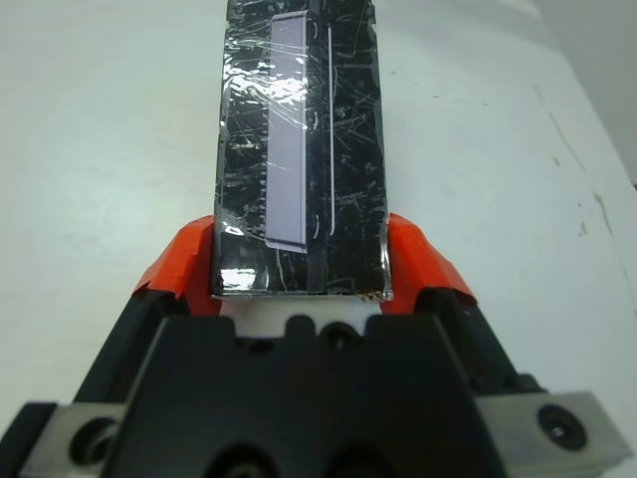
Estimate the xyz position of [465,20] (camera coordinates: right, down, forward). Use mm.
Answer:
(162, -225, 289)

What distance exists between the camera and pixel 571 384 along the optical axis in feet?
0.462

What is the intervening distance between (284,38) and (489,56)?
243mm

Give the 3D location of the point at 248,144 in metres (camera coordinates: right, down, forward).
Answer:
(-0.019, -0.040, 0.113)

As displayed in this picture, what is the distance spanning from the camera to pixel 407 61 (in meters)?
0.236

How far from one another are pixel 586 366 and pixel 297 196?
0.169 m

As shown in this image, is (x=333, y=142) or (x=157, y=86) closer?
(x=333, y=142)

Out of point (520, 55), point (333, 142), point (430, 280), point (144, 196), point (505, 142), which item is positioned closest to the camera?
point (430, 280)

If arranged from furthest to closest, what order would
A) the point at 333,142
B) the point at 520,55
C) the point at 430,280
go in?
the point at 520,55, the point at 333,142, the point at 430,280

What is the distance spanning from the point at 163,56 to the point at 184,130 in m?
0.064

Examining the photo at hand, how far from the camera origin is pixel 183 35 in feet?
0.655

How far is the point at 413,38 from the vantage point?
252 mm

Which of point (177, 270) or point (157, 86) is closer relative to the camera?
point (177, 270)

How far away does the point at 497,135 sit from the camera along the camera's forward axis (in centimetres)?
21.4

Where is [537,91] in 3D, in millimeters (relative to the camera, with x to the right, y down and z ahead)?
(207, -138, 255)

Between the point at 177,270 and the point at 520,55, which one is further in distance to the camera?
the point at 520,55

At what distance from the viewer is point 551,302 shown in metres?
0.159

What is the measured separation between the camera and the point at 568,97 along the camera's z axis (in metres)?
0.263

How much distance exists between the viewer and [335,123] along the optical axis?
0.114 m

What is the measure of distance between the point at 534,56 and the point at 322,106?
0.309 m

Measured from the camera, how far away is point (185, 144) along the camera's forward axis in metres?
0.161

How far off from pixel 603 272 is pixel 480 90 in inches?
6.23

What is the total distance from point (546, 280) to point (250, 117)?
178mm
